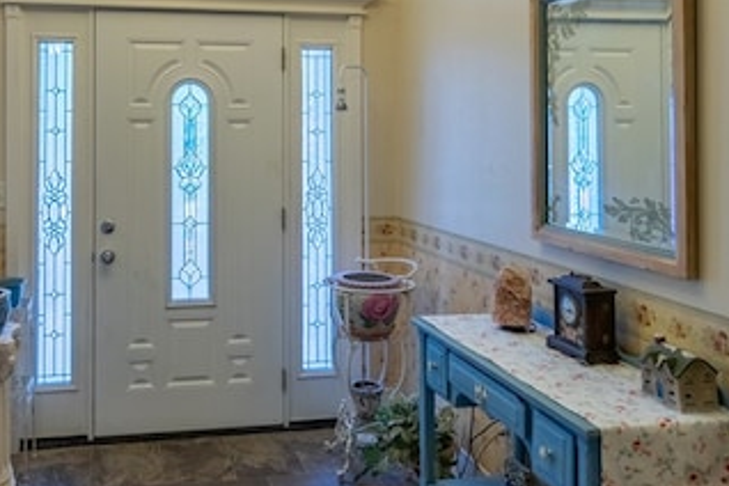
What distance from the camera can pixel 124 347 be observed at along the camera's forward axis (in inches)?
135

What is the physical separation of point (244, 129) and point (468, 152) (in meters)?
1.13

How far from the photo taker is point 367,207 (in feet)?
12.3

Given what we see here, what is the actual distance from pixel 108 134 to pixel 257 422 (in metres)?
1.61

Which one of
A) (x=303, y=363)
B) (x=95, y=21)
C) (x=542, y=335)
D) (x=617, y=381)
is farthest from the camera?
(x=303, y=363)

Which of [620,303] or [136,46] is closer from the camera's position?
[620,303]

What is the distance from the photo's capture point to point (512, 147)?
107 inches

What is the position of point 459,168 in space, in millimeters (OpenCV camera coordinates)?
(386, -324, 3120)

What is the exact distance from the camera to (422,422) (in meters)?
2.61

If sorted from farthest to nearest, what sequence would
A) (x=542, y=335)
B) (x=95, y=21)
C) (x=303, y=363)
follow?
(x=303, y=363), (x=95, y=21), (x=542, y=335)

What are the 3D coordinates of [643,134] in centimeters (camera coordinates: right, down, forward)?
(74, -30, 206)

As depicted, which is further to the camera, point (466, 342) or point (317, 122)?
point (317, 122)

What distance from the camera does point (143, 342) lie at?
11.4ft

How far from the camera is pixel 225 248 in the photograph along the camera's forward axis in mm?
3541

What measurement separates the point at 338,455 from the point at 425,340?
3.83 feet

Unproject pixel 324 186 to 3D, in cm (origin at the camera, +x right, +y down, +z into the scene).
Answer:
(-22, -29, 368)

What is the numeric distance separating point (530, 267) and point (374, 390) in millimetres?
1094

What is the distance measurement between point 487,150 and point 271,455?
1703mm

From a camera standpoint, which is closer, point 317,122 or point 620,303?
point 620,303

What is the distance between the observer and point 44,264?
3.27 meters

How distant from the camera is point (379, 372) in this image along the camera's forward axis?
12.7 ft

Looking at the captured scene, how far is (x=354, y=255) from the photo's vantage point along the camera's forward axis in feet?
12.3

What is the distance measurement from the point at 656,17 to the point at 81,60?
2449 mm
